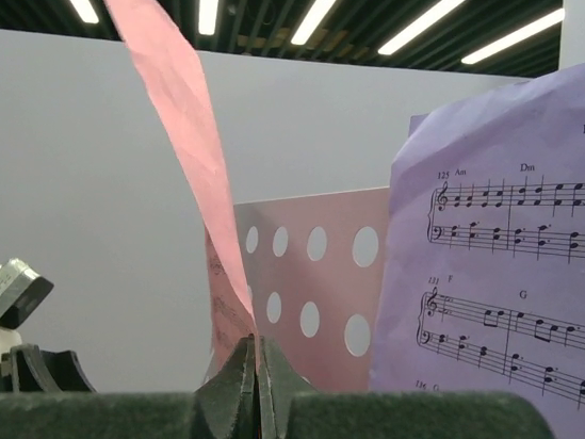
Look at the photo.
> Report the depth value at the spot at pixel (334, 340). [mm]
Somewhere near 234 millimeters.
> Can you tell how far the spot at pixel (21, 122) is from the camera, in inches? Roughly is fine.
Somewhere near 24 inches.
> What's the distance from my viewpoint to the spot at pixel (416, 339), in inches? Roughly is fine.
Somewhere near 7 inches.
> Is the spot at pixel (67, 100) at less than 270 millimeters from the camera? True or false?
false
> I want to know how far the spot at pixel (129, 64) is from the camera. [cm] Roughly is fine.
Estimated at 64 centimeters.
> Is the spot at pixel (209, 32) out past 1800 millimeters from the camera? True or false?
true
